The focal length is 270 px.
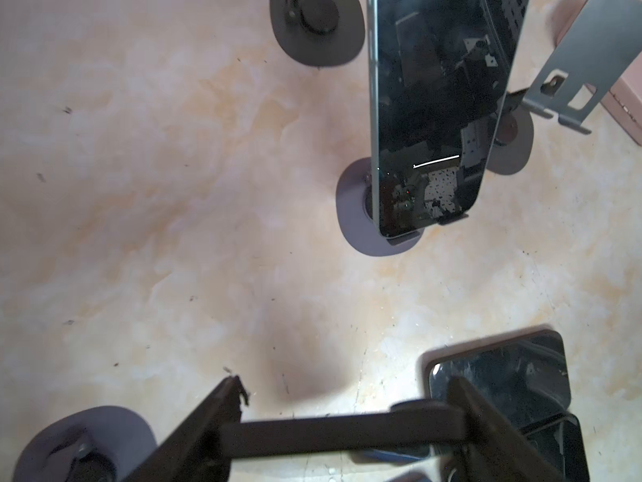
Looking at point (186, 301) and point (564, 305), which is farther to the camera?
point (564, 305)

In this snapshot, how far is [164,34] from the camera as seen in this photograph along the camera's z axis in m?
0.221

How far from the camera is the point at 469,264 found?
9.58 inches

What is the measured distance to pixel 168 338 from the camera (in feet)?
0.683

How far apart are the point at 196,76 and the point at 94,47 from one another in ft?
0.231

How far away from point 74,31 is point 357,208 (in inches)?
9.56

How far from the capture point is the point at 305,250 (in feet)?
0.738

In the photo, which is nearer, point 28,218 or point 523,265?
point 28,218

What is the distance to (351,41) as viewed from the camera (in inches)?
9.45

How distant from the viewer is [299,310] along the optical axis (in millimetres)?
221

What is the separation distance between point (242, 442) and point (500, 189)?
28.5 centimetres

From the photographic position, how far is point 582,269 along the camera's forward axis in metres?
0.259

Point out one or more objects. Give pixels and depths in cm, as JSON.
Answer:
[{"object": "phone", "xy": [340, 432], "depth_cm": 6.7}]

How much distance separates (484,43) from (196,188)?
20.2 cm

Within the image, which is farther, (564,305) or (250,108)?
(564,305)

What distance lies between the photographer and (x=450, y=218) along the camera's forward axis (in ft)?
0.565

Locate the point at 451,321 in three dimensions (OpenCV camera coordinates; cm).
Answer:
(11.9, 6.8, 23.7)

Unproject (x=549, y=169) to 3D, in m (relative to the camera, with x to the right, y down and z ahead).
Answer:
(0.238, -0.069, 0.262)
